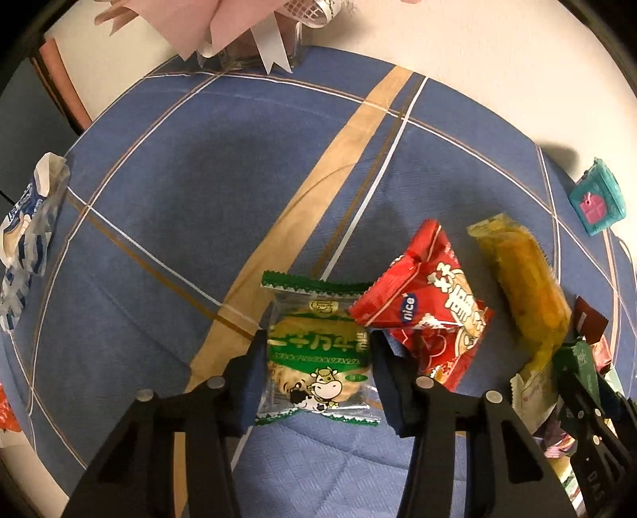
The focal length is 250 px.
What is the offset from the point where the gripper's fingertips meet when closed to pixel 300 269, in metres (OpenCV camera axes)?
(-0.009, -0.037, 0.011)

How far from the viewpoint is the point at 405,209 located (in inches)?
6.21

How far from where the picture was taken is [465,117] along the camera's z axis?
20.5 cm

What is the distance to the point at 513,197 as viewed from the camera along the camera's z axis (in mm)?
169

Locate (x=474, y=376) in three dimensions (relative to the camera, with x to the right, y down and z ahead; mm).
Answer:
(102, 67, 125)

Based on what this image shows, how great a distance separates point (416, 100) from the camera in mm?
206

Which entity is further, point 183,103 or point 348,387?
point 183,103

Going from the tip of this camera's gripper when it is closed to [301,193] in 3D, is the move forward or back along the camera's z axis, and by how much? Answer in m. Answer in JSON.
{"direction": "forward", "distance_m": 0.028}

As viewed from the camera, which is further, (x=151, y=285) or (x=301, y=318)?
(x=151, y=285)

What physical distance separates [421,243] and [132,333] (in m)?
0.180

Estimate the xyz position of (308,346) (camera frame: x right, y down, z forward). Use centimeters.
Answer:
(-0.4, 3.2, 10.5)

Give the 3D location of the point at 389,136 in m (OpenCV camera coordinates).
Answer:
(0.062, -0.118, 0.181)

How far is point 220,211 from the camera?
0.498 ft

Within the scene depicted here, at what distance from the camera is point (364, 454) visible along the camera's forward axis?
0.110m

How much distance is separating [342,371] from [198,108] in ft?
0.887

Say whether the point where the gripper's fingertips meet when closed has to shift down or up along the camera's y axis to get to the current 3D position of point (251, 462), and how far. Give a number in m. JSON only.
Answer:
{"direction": "down", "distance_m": 0.072}

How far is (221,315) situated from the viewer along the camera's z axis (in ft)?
0.430

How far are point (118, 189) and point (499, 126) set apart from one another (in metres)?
0.440

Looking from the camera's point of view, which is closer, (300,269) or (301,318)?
(301,318)

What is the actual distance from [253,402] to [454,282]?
0.314 ft

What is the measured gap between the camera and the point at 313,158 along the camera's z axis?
0.552 feet

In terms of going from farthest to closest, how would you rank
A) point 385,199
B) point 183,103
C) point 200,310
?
point 183,103 > point 385,199 > point 200,310

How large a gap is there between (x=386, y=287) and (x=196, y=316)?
0.106 meters

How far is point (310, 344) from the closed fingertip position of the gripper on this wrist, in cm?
2.5

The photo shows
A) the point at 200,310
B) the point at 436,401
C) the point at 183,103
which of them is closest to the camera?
the point at 436,401

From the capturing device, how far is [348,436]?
0.372ft
